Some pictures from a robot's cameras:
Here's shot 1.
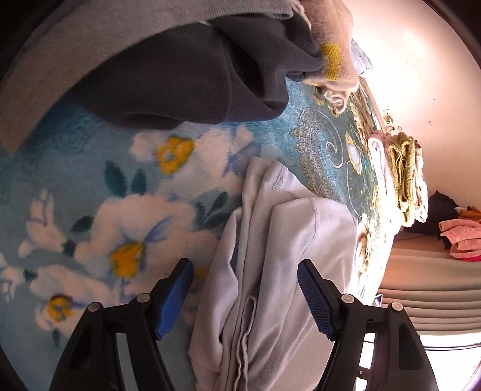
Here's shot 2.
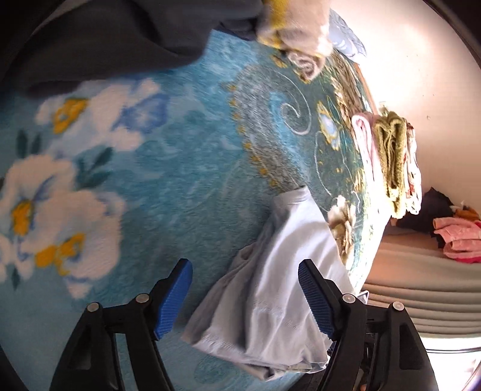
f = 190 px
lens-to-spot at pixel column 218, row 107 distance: 140 mm
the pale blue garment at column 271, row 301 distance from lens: 131 mm
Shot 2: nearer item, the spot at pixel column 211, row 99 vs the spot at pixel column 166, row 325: the spot at pixel column 166, row 325
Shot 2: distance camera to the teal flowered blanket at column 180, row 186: 124 mm
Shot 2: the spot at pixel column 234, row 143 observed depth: 151 mm
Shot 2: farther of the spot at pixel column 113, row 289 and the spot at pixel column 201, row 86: the spot at pixel column 201, row 86
